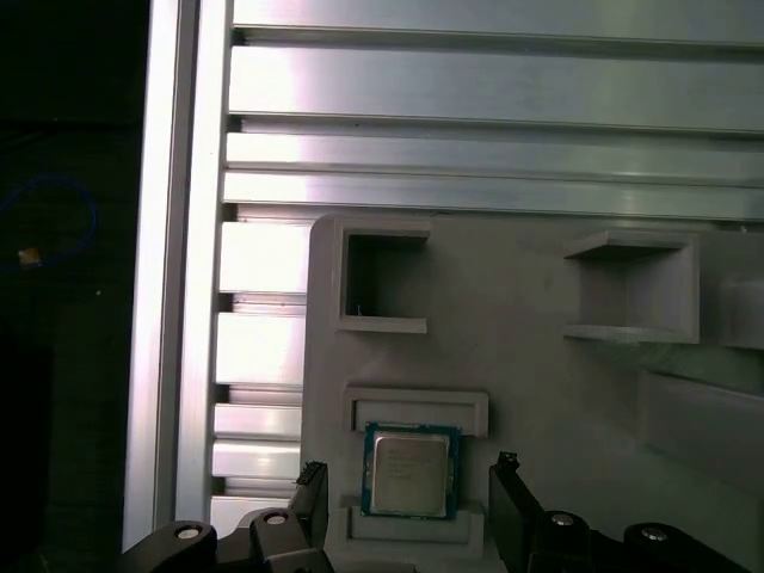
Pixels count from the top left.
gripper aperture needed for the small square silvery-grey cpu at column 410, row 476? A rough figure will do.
4 cm.

